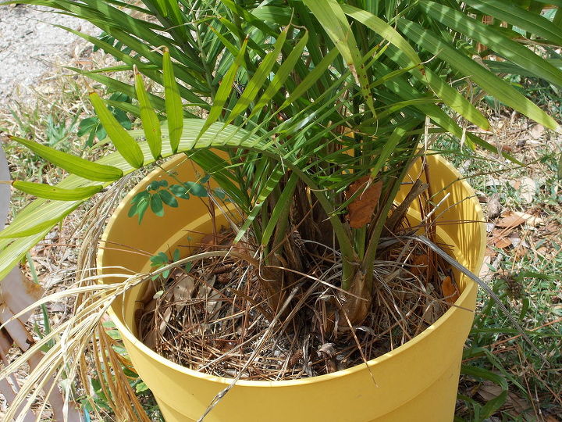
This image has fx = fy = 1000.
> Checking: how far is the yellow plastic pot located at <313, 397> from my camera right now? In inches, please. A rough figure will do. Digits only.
38
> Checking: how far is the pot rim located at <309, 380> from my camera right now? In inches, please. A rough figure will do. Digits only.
37
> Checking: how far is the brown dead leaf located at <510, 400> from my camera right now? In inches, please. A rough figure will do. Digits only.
52
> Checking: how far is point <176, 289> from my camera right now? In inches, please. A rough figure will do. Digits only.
48
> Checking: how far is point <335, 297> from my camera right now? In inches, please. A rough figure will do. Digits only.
42
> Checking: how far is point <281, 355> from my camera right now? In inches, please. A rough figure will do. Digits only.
43
